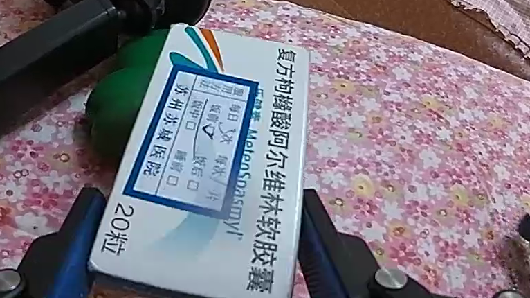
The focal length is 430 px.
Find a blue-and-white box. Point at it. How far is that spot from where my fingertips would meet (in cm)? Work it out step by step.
Where the fingertips would meet: pixel (203, 199), depth ≈ 13.1 cm
Blue-and-white box: pixel (203, 213), depth ≈ 10.2 cm
Forward = object depth − fingertip depth = 10.2 − 13.1 = -2.9 cm
Right of the fingertips ≈ 0.0 cm
Down from the fingertips ≈ -0.4 cm
Distance = √(forward² + right² + down²) = √((-2.9)² + 0.0² + (-0.4)²) = 2.9 cm
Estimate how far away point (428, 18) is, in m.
0.710
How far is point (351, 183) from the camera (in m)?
0.188
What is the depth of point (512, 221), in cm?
18.3
